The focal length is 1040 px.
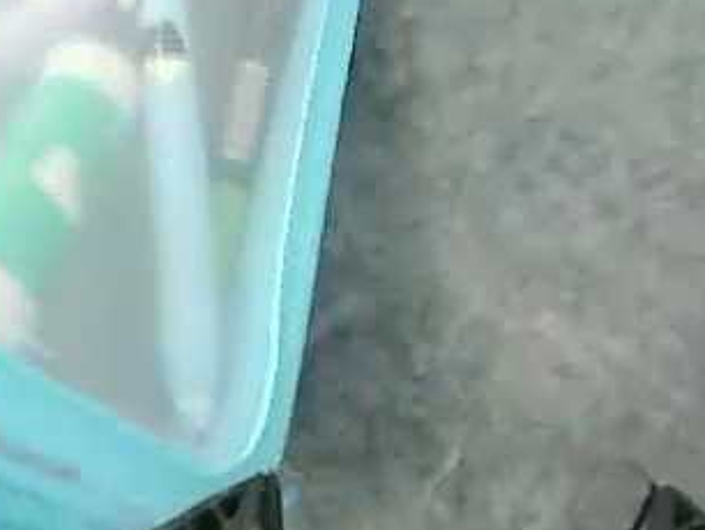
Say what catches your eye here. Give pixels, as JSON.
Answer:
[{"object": "green glue stick", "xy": [28, 183]}, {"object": "pale blue pen", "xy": [167, 137]}]

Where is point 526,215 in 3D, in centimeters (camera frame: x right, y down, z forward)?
(4.6, -1.3, 27.9)

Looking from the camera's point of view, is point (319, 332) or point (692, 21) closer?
point (319, 332)

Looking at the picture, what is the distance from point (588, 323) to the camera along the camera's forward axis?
0.273 metres

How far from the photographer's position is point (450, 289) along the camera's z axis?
27.1 cm

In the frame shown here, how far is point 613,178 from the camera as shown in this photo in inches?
11.18

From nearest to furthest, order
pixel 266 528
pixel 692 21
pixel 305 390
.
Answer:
pixel 266 528 < pixel 305 390 < pixel 692 21

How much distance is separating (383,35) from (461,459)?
116 millimetres

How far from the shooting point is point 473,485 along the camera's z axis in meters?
0.259

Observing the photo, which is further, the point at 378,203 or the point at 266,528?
the point at 378,203

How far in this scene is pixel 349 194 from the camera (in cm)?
27.4

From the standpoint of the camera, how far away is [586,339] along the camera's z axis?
10.71 inches

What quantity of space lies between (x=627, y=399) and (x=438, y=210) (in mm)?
70

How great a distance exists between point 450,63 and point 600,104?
0.140ft

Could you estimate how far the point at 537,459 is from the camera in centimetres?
26.3

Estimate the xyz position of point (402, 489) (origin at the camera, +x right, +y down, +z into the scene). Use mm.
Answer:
(12, 56, 257)

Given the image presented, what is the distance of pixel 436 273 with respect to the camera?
272 mm

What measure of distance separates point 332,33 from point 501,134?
0.052m
